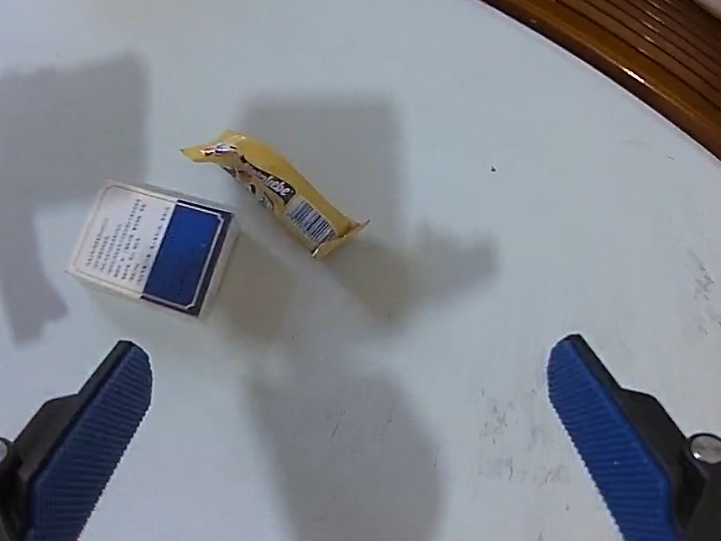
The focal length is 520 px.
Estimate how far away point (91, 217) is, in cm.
26.4
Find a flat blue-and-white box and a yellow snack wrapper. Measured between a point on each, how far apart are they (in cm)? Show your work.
Flat blue-and-white box: at (157, 246), depth ≈ 26.0 cm
Yellow snack wrapper: at (280, 194), depth ≈ 26.8 cm
Gap across the image ≈ 7.2 cm
Depth gap = 26.8 - 26.0 = 0.8 cm
Straight-line distance = √(gap across the image² + depth gap²) = √(7.2² + 0.8²) = 7.2 cm
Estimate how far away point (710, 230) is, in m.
0.314
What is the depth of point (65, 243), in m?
0.275
